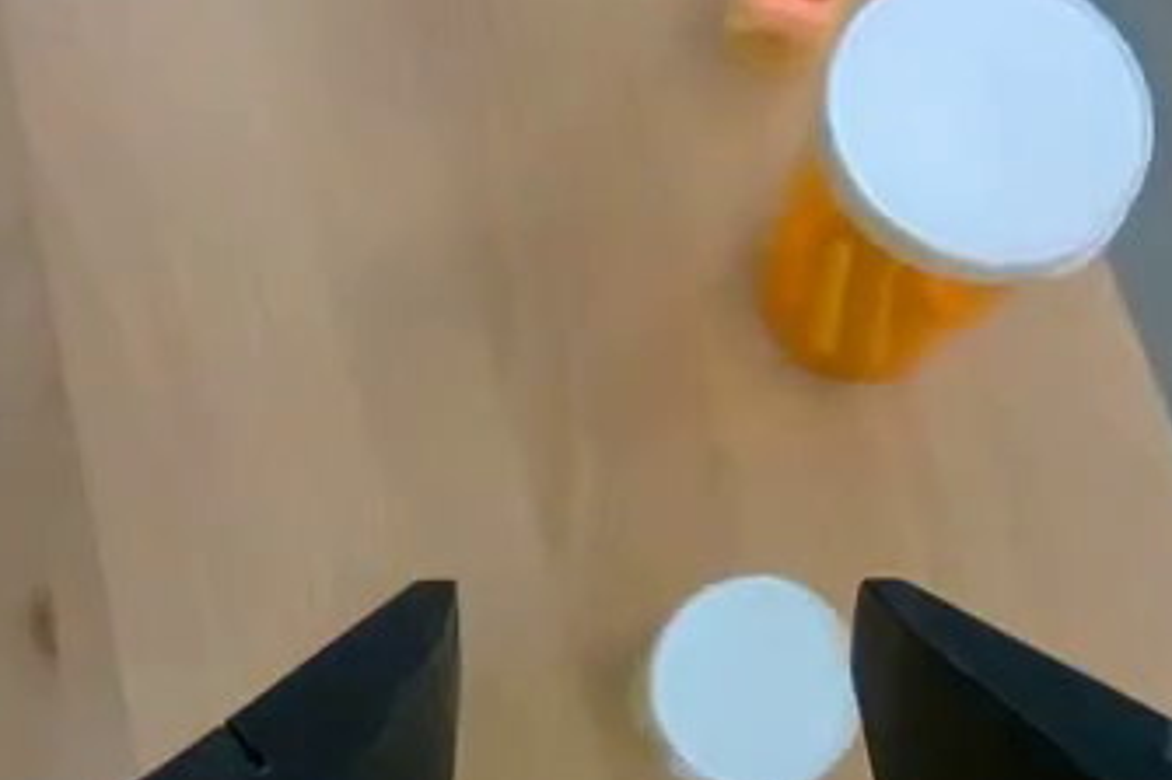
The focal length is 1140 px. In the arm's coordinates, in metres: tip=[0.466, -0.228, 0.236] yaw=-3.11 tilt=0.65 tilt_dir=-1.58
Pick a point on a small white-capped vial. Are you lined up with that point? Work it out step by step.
Small white-capped vial: at (750, 687)
Spot straight below the gripper: (628, 696)
Gap right in the picture: about 0.019 m
Gap up in the picture: about 0.000 m
Picture right, in the arm's axes = (cos(yaw), sin(yaw)) = (cos(-3.11), sin(-3.11)) = (-1.000, -0.032)
Picture up, in the arm's axes = (-sin(yaw), cos(yaw)) = (0.032, -1.000)
Move = gap right * picture right + gap up * picture up = 0.019 * (-1.000, -0.032) + 0.000 * (0.032, -1.000) = (-0.019, -0.001) m
Target = tip + move = (0.466, -0.228) + (-0.019, -0.001) = (0.447, -0.229) m
Distance to move = sqrt((-0.019)^2 + (-0.001)^2) = 0.019 m
Lined up (within 0.02 m)? 0.019 < 0.02, so yes
